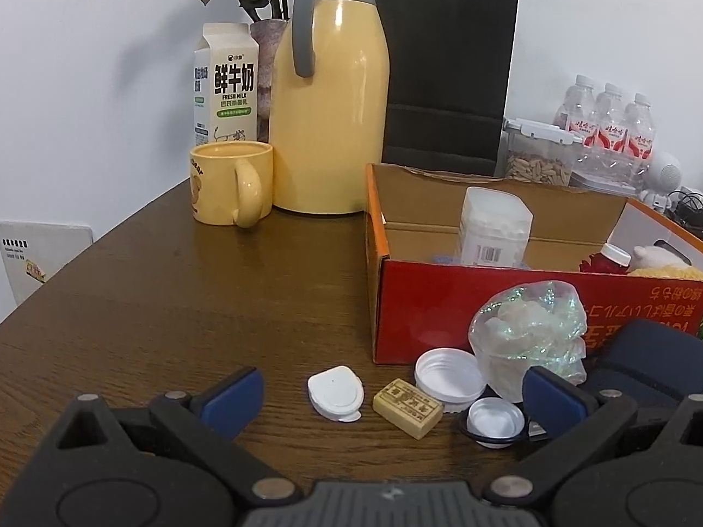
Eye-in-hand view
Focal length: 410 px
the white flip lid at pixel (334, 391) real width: 3 cm
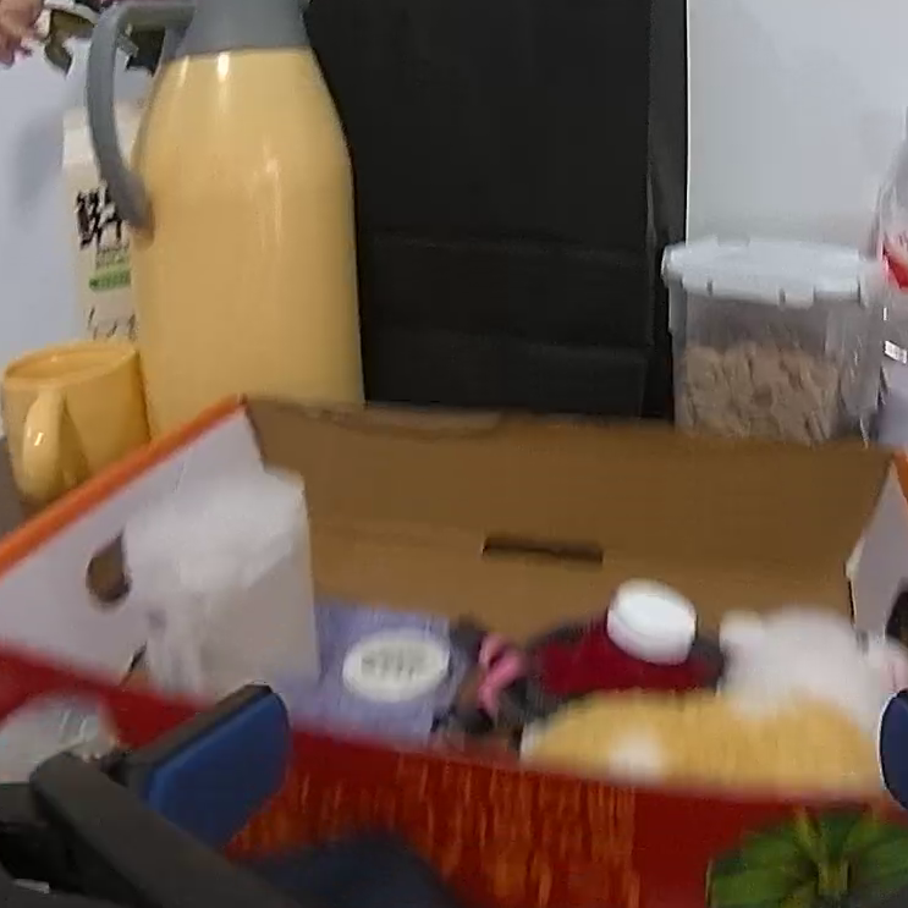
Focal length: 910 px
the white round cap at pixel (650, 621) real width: 3 cm
